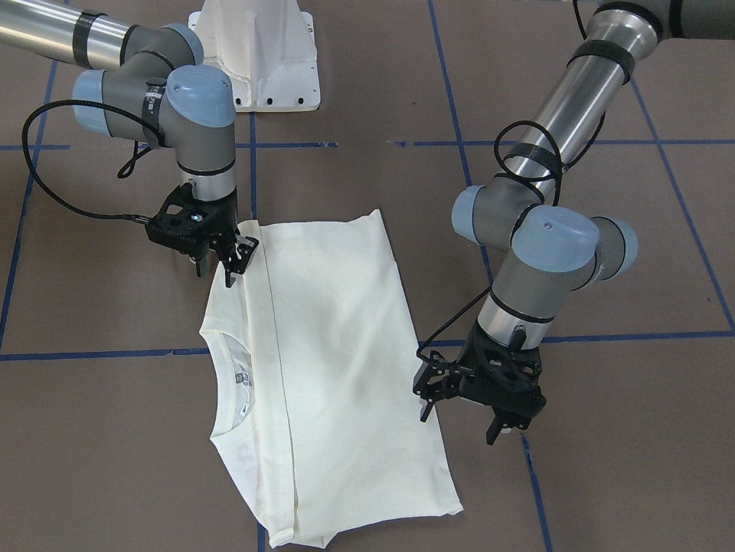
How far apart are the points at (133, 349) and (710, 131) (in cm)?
119.3
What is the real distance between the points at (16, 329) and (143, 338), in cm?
19.9
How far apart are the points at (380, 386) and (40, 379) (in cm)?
51.6
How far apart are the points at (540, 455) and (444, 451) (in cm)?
14.6
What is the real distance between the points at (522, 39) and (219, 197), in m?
0.853
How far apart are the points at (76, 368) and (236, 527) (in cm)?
33.6
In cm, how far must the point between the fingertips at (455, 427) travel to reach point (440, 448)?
6.4
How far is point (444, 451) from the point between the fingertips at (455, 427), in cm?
6.9
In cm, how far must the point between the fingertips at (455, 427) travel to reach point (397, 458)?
9.4
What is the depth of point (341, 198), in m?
0.962
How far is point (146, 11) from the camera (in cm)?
112.8
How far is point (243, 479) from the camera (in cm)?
74.8
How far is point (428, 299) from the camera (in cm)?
88.3
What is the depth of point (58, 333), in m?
0.832
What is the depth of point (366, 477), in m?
0.738
